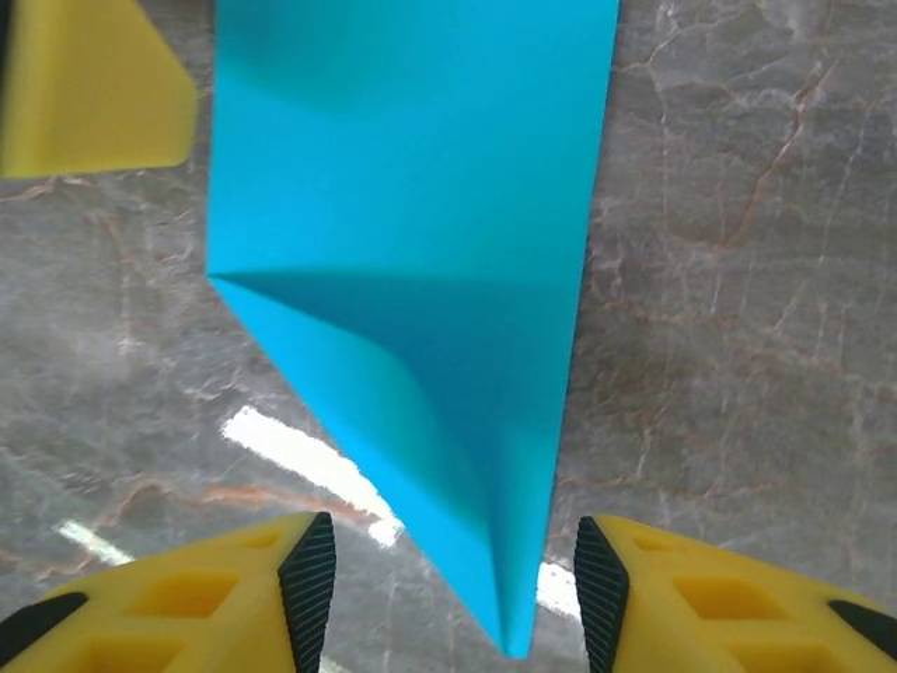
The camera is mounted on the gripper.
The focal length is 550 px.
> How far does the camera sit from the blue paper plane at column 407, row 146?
13.0 cm.
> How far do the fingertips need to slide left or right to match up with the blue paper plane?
1.2 cm to the left.
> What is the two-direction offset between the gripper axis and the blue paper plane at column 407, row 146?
1.2 cm to the left, 5.5 cm up.
